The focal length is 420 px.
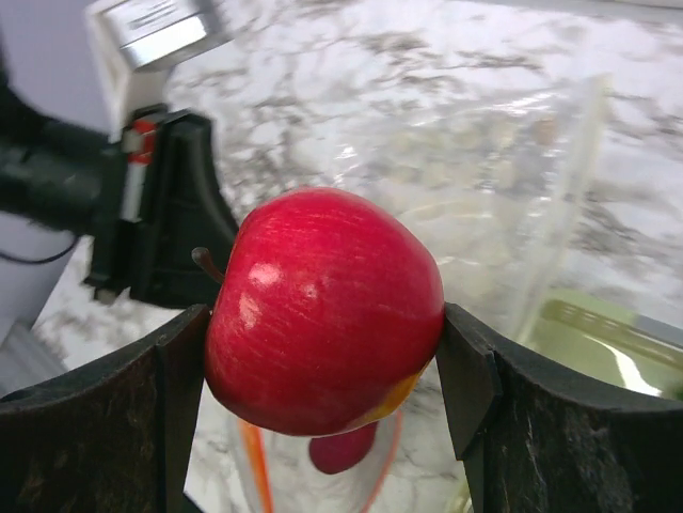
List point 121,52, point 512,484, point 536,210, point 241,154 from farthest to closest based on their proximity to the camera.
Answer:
1. point 241,154
2. point 536,210
3. point 121,52
4. point 512,484

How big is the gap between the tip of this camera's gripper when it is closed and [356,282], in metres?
0.043

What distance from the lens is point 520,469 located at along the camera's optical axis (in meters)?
0.078

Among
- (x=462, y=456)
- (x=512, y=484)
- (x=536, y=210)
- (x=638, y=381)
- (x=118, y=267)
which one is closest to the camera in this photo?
(x=512, y=484)

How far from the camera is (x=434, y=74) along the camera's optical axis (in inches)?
20.30

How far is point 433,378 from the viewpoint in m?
0.424

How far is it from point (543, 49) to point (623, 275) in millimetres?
266

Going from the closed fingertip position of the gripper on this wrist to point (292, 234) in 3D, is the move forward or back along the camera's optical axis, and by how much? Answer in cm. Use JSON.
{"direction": "back", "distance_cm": 3.4}

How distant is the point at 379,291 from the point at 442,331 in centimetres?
3.1

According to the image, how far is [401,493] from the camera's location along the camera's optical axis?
1.340 ft

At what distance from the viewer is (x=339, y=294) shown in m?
0.108

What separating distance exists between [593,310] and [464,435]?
257 millimetres

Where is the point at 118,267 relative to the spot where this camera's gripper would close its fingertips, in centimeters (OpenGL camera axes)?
(-10.9, 1.3, -6.5)

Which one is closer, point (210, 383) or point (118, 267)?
point (210, 383)

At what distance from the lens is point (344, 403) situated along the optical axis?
0.367 feet

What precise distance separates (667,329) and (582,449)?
304 mm

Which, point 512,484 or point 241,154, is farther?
point 241,154

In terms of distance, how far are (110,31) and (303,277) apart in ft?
0.476

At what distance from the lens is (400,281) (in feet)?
0.379

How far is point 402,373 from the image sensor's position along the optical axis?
0.117 m

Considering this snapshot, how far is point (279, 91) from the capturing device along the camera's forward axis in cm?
61.3

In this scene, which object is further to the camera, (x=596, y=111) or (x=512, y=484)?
(x=596, y=111)

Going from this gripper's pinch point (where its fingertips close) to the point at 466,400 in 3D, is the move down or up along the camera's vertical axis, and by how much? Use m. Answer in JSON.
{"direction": "down", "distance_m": 0.018}

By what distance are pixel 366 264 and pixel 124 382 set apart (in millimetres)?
62

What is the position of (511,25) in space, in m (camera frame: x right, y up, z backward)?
(0.199, 0.276, -0.492)

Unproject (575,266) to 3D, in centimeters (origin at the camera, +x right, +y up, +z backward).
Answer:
(22.2, -0.8, -39.9)

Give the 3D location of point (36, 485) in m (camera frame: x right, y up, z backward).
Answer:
(-0.045, -0.033, -0.060)
